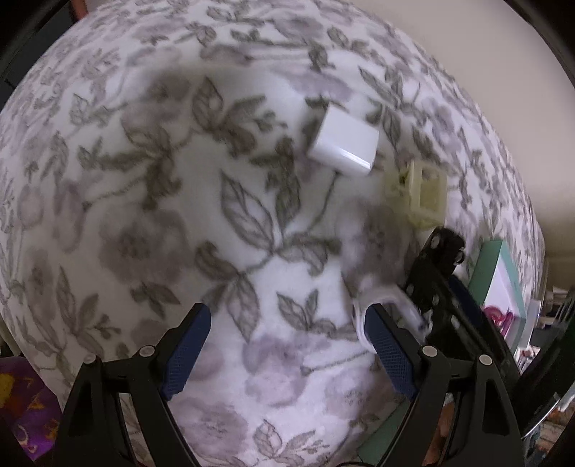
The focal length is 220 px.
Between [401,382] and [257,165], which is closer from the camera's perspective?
[401,382]

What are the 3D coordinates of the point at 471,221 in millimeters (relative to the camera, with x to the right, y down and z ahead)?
(211, -29, 185)

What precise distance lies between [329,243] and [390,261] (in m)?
0.054

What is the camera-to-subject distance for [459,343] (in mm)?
82

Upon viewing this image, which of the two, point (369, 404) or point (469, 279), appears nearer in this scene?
point (369, 404)

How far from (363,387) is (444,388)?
130mm

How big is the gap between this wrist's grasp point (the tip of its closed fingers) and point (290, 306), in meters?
0.012

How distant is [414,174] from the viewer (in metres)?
0.142

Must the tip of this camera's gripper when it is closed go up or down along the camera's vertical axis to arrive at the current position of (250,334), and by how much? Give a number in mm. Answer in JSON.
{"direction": "down", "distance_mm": 23}

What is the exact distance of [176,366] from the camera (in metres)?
0.068

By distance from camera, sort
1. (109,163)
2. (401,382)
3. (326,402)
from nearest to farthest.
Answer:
(401,382) < (109,163) < (326,402)

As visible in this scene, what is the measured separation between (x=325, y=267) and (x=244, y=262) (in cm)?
5.4

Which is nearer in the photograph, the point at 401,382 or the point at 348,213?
the point at 401,382

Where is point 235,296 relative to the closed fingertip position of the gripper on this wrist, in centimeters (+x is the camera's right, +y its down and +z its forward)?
(-3.2, -0.3, 0.4)

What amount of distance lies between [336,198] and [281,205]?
1.58 inches

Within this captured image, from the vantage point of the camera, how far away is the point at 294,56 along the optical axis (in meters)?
0.151

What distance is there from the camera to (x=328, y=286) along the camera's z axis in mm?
148

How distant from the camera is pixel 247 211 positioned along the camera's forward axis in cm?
13.9

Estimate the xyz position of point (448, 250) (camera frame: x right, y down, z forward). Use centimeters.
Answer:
(11.8, 0.3, 12.9)

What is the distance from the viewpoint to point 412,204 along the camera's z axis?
14.2 cm

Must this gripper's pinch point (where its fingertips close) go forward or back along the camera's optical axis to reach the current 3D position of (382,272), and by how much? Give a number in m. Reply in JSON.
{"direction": "forward", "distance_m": 0.026}

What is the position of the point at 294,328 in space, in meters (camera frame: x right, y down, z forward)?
(0.005, 0.055, 0.142)

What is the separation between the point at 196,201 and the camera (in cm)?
13.2

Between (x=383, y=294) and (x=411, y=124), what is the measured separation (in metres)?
0.166

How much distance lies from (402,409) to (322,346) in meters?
0.127

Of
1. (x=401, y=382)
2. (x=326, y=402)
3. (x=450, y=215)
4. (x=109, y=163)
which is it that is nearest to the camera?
(x=401, y=382)

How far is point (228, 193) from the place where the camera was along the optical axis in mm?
136
